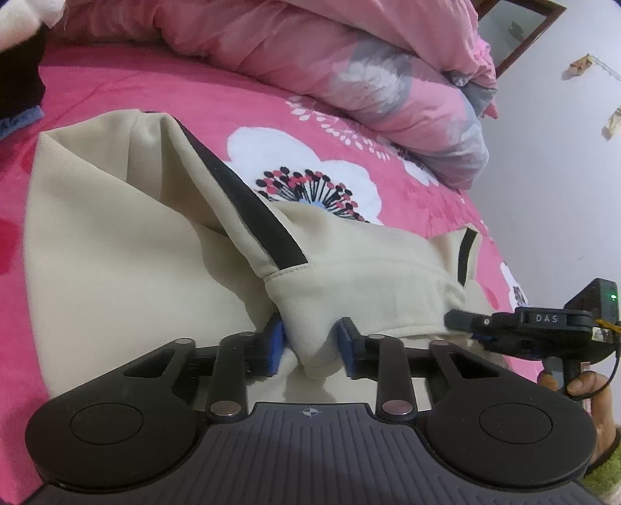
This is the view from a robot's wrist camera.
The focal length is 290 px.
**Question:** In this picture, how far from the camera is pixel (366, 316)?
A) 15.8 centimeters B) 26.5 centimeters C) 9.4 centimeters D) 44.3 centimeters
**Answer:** A

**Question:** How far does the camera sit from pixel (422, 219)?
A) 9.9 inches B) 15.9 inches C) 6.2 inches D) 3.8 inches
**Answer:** B

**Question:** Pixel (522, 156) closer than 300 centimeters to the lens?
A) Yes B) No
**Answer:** A

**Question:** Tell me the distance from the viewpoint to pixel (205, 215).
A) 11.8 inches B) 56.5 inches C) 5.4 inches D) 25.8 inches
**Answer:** C

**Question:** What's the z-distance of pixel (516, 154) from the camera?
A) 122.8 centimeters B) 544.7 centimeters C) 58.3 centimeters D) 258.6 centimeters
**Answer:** A

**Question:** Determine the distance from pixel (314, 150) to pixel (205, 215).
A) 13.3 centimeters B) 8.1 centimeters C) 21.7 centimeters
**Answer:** C

